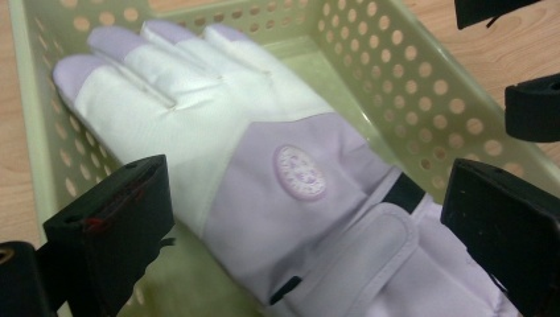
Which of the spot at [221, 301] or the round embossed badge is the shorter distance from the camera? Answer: The nearer to the camera, of the spot at [221, 301] and the round embossed badge, is the round embossed badge.
